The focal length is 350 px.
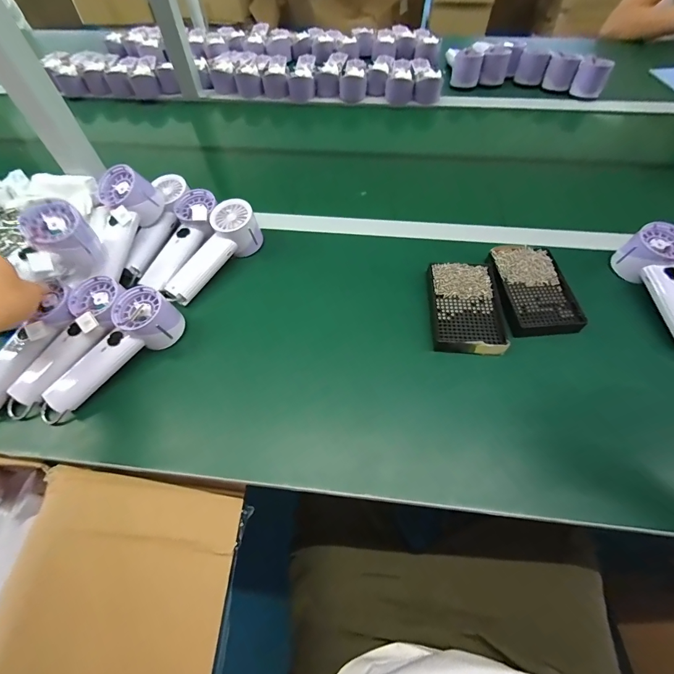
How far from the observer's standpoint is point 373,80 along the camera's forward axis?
817mm

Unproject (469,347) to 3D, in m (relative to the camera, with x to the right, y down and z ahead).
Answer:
(0.170, 0.013, 0.444)

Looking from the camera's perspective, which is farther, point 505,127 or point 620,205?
point 505,127

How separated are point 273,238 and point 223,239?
8.5 cm

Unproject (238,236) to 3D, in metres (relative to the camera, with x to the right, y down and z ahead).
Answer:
(-0.147, -0.150, 0.513)

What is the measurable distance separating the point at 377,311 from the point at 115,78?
2.894ft

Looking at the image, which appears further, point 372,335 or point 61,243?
point 372,335

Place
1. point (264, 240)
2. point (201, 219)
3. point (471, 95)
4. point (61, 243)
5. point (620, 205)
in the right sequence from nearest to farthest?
point (61, 243) → point (201, 219) → point (264, 240) → point (620, 205) → point (471, 95)

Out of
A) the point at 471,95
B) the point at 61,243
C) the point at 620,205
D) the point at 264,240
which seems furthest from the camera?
the point at 471,95

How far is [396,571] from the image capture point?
1.566 feet

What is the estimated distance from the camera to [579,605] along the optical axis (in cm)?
43.0

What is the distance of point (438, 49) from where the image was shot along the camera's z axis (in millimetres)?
906

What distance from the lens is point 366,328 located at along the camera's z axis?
0.573 m

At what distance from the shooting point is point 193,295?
1.627ft

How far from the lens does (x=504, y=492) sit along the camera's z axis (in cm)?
49.5

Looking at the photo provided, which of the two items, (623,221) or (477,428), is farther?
(623,221)

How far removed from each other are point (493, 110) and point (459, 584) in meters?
1.051

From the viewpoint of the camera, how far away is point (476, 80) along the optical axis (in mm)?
841

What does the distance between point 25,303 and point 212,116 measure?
0.761 metres

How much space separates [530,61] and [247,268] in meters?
0.860

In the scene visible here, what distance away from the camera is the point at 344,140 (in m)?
0.920

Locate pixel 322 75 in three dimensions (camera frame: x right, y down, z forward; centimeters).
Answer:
(-3.5, -61.3, 80.8)

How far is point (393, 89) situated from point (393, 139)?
0.382 feet
